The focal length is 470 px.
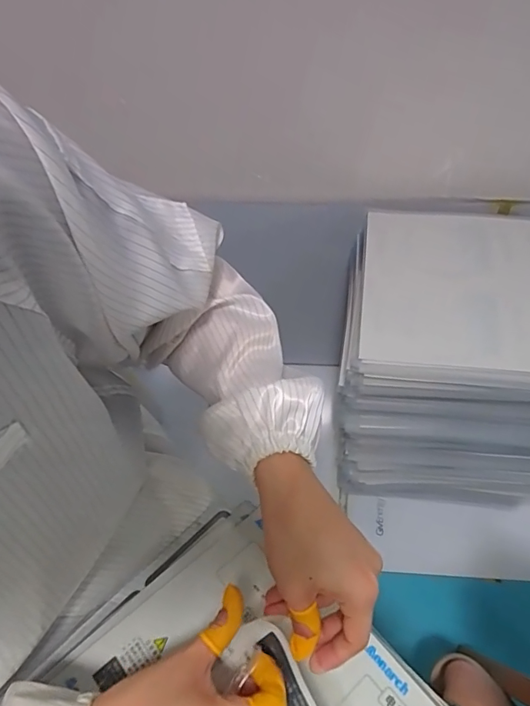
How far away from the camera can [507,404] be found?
61.1 centimetres

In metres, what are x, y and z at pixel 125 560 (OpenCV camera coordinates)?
(-0.113, 0.172, 0.379)

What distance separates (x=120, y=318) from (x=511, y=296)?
0.57 meters

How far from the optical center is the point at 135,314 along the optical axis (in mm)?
318

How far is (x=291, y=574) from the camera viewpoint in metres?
0.28

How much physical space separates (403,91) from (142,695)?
629mm

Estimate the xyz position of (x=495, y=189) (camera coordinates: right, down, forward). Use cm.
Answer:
(37.8, -26.3, 75.4)

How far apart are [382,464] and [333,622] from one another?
21.08 inches

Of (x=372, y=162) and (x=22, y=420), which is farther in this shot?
(x=372, y=162)

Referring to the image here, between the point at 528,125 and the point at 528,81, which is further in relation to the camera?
the point at 528,125

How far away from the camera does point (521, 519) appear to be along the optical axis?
143.8 cm

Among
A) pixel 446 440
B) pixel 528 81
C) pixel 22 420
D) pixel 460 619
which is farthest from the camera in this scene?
pixel 460 619

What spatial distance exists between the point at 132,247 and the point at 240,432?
137 millimetres

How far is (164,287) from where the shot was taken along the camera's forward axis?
32.4cm

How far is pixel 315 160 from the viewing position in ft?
2.67

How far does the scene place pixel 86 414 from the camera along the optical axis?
281mm

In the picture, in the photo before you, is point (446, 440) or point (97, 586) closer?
point (97, 586)

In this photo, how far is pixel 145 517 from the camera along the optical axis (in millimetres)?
400

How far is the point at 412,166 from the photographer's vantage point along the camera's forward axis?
2.351ft

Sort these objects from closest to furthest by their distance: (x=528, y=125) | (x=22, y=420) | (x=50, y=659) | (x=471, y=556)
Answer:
(x=22, y=420) → (x=50, y=659) → (x=528, y=125) → (x=471, y=556)

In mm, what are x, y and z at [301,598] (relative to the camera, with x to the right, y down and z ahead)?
(25, 160, 287)

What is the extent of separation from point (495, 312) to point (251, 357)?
1.473 ft

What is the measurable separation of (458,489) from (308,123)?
0.71m
